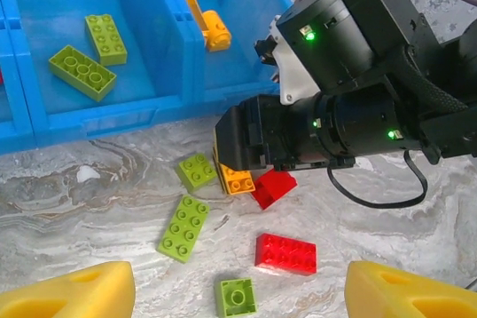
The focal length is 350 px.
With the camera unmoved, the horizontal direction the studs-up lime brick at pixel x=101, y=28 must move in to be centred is right.
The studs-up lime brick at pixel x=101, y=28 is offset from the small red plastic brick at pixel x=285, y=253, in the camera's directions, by 0.213 m left, 0.254 m up and 0.053 m forward.
